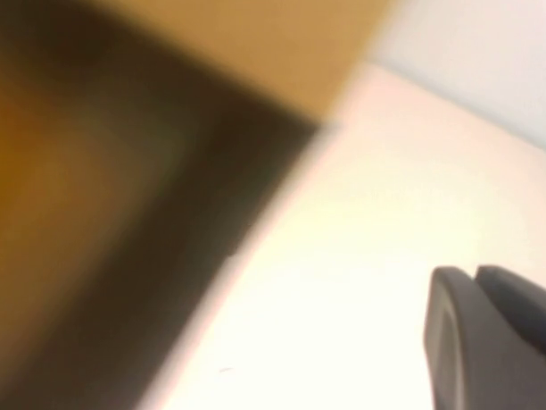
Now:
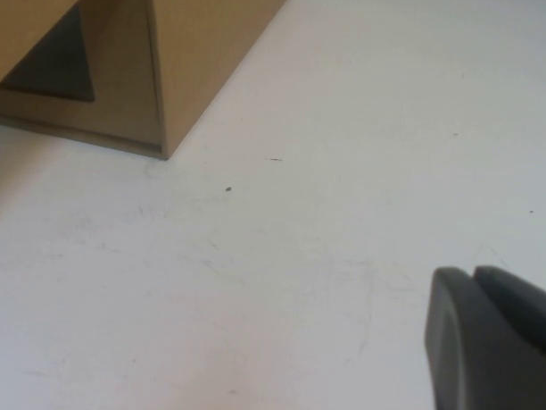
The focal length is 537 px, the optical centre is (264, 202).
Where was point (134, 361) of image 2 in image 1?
out of view
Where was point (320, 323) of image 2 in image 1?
out of view
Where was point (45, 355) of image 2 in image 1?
out of view
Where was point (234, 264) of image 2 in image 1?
out of view
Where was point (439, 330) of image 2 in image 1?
on the gripper
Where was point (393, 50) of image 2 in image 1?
[386, 208]
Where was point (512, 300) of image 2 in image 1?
on the gripper
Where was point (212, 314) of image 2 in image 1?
out of view
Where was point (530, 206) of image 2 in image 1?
out of view
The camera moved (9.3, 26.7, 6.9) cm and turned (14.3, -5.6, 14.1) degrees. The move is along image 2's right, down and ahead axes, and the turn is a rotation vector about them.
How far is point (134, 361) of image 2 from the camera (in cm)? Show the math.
Match in image 1: out of view, so can't triangulate
Depth by eye ~ 25.5 cm
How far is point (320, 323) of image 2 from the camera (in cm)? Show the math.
Match in image 1: out of view, so can't triangulate
Depth by eye ~ 27.5 cm
